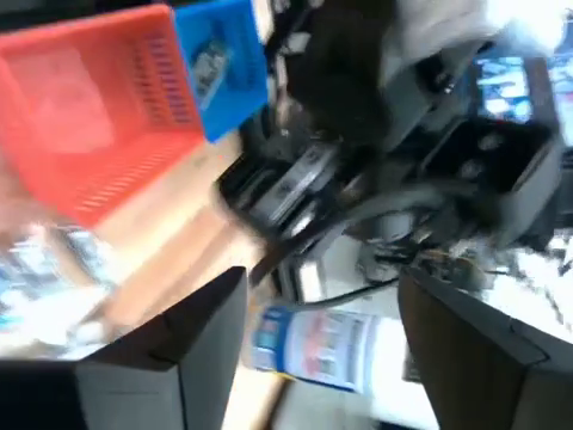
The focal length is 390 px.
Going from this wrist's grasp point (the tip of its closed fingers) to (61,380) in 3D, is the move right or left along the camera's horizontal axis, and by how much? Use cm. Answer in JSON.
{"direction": "left", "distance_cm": 3.1}

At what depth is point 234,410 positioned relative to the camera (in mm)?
538

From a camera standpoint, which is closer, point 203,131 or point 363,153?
point 363,153

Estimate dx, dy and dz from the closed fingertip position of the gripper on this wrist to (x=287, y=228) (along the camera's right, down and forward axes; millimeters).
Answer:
(-10, -13, 53)

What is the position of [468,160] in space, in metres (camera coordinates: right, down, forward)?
(0.084, -0.025, 0.177)

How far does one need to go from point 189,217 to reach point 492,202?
322mm

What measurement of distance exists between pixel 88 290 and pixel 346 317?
332 millimetres

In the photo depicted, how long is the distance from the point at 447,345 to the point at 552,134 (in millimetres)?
141

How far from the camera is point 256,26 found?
1.390ft

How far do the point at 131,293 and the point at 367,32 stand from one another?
0.300 m

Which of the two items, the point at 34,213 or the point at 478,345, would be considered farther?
the point at 34,213

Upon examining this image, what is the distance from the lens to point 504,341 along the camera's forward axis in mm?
65

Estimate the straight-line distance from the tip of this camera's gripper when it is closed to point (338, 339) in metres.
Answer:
0.425

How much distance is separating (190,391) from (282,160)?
0.396ft

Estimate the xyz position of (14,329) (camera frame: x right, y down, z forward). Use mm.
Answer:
(-179, 75, 252)

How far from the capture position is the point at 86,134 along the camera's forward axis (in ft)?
0.968

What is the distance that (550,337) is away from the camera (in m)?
0.065

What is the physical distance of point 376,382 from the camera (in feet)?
1.604

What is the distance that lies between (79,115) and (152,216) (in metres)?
0.115

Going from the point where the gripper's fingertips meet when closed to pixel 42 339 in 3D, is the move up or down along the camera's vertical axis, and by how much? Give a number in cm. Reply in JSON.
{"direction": "down", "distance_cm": 6.9}

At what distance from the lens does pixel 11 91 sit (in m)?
0.191

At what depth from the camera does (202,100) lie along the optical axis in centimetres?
39.4

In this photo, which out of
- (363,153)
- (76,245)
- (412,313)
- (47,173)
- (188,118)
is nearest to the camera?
(412,313)

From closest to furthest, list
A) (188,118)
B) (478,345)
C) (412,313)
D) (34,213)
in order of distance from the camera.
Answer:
(478,345)
(412,313)
(34,213)
(188,118)

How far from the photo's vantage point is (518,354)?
6.1cm

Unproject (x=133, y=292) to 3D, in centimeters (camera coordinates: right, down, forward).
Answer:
(-14.0, 7.0, 35.1)

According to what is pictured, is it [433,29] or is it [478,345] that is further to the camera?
[433,29]
